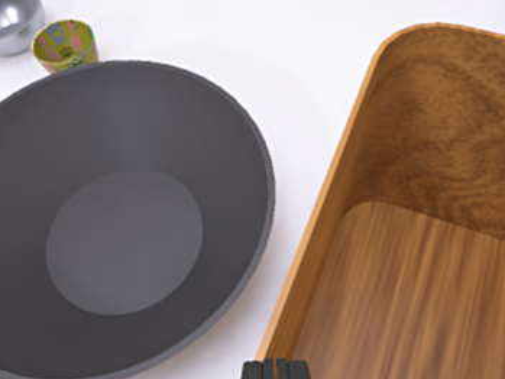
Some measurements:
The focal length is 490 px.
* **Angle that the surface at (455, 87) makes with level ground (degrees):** 90
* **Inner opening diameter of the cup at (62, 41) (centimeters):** 5.1
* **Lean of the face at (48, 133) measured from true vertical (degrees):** 38
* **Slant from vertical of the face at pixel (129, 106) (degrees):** 37
